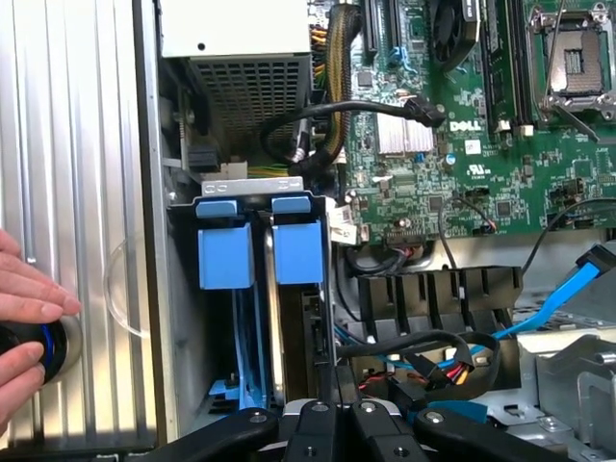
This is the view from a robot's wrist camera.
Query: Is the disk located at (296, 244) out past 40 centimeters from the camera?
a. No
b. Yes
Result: a.
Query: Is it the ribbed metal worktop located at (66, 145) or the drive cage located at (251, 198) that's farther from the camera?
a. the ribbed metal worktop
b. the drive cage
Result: a.
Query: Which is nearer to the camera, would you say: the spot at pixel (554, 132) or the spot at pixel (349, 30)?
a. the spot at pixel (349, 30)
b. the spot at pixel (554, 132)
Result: a.
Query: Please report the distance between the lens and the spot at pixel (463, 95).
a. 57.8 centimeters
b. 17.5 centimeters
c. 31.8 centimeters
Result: c.
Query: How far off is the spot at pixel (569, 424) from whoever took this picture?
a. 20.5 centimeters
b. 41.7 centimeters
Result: a.
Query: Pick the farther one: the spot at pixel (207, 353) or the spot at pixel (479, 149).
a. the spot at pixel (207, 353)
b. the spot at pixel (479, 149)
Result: b.
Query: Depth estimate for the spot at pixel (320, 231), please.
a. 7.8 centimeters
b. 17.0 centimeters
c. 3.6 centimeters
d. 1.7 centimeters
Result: b.
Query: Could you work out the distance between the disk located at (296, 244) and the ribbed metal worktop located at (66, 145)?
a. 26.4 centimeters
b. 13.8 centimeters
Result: a.
